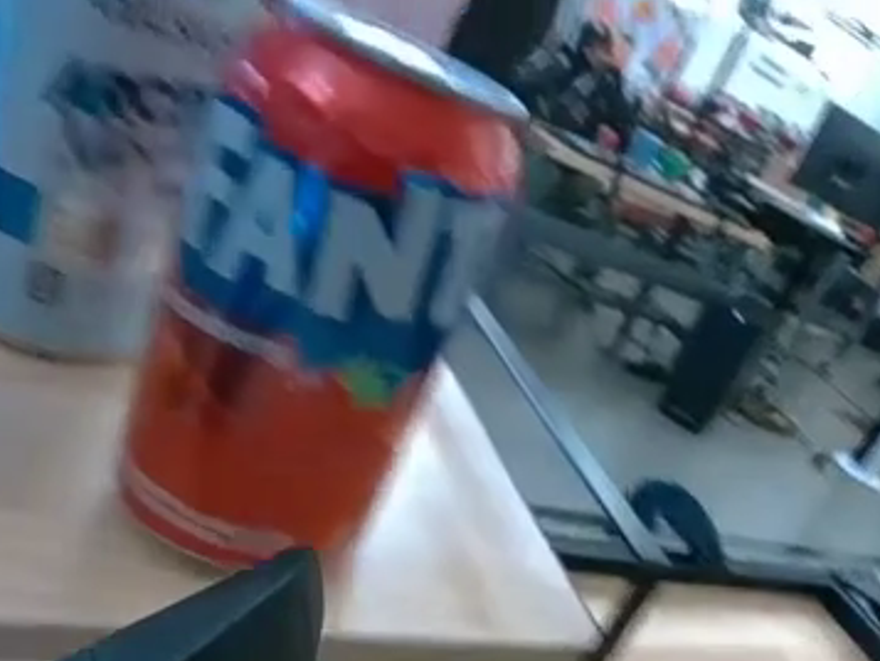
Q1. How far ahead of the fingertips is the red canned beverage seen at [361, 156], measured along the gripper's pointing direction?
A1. Around 0.060m forward.

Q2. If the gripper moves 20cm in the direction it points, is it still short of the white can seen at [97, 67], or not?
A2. No

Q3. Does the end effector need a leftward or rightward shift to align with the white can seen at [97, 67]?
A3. Left, judging by the image.

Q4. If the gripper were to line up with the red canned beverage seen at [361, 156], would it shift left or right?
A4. From what I can see, left.

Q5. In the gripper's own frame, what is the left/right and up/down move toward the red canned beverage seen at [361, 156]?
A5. The gripper should go 0.046m left and 0.056m up.

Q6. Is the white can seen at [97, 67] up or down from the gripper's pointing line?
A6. Move up.

